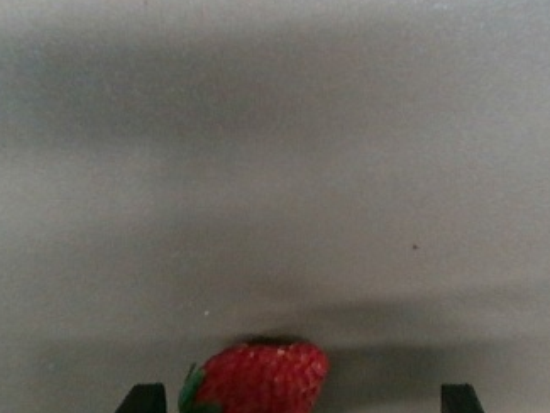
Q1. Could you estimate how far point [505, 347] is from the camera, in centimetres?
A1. Looks like 16 centimetres.

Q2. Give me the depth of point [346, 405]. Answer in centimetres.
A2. About 17 centimetres.

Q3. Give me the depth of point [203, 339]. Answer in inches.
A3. Maybe 7 inches.

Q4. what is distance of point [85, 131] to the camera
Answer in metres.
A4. About 0.15 metres from the camera.

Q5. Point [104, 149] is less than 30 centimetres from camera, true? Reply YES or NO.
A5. YES

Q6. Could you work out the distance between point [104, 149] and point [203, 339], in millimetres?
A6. About 53 millimetres apart.

